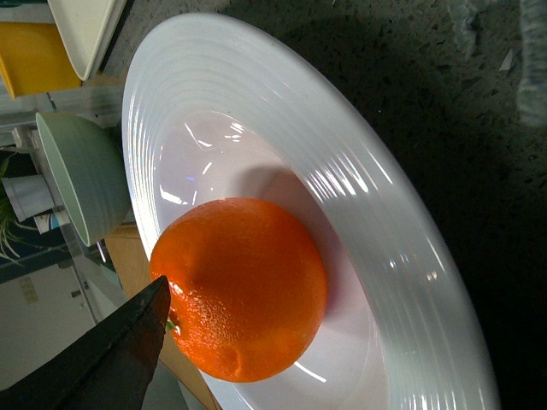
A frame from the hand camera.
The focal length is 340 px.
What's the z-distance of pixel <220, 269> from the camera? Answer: 10.8 centimetres
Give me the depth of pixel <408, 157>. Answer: 9.5 centimetres
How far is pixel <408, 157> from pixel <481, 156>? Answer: 1.9 centimetres
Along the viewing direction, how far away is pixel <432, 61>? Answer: 8.2 centimetres
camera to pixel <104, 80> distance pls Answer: 30.5 centimetres
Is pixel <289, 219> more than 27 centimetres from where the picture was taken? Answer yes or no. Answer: no
